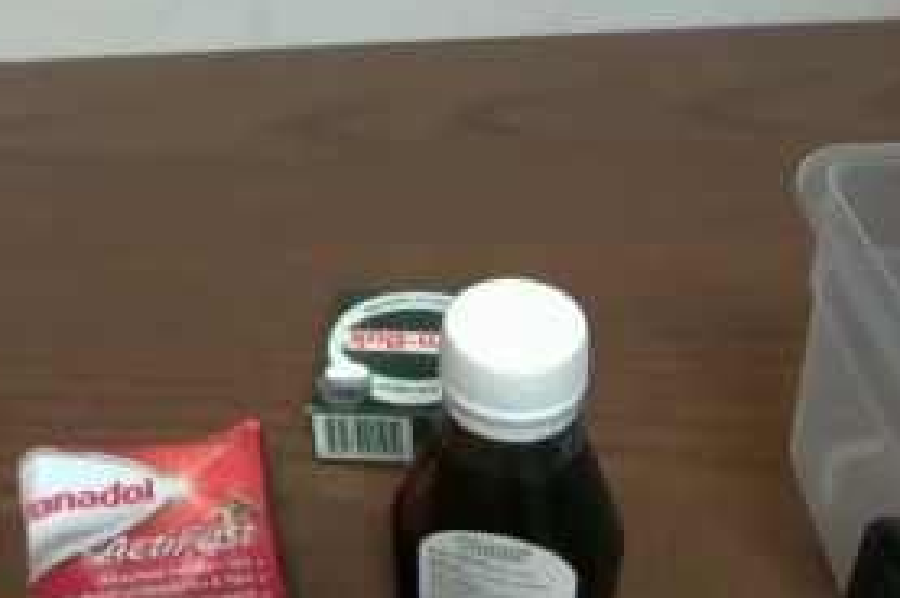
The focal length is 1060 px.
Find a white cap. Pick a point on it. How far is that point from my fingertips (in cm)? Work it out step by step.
Where the fingertips would meet: pixel (310, 579), depth ≈ 9.5 cm
White cap: pixel (511, 323), depth ≈ 21.4 cm
Forward = object depth − fingertip depth = 21.4 − 9.5 = 11.9 cm
Right of the fingertips ≈ 3.9 cm
Down from the fingertips ≈ -1.0 cm
Straight-line distance = √(forward² + right² + down²) = √(11.9² + 3.9² + (-1.0)²) = 12.6 cm
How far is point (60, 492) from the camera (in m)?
0.279
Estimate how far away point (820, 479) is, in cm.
29.6
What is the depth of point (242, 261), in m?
0.437
